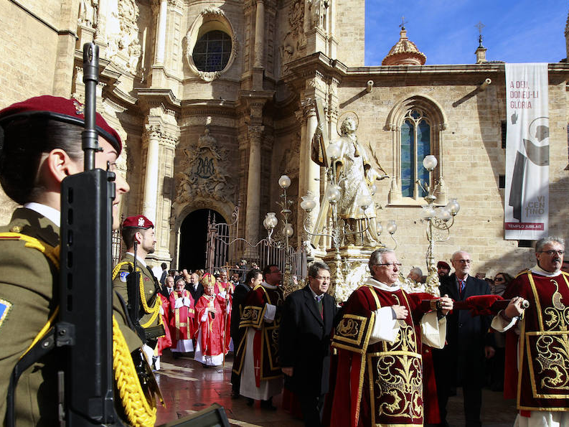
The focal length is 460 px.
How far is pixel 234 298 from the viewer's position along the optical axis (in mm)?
8387

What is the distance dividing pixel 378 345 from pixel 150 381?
9.36 feet

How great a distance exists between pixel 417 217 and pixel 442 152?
9.60 ft

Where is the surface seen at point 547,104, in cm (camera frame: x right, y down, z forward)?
(1027, -425, 1784)

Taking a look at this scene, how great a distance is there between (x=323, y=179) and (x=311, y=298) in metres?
12.1

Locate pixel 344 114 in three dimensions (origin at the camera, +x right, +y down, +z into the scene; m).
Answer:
(2.46, -4.03, 18.83)

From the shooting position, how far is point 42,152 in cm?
144

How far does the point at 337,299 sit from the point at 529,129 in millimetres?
13215

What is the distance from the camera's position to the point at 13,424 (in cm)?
113

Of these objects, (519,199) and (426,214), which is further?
(519,199)

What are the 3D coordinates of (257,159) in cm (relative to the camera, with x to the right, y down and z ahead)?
(-119, -242, 2093)

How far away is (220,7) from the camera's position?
22984 millimetres

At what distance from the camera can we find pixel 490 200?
17.8m

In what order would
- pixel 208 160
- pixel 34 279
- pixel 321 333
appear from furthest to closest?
pixel 208 160 > pixel 321 333 > pixel 34 279

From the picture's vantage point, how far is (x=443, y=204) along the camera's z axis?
17544 mm

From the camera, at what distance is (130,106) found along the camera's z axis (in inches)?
859

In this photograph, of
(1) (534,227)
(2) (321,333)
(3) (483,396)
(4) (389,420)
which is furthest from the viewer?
(1) (534,227)

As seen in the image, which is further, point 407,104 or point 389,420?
point 407,104

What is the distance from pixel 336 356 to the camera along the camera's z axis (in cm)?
499

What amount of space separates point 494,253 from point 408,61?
13167 millimetres

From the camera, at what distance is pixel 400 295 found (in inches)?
173

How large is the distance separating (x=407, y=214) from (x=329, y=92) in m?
5.78
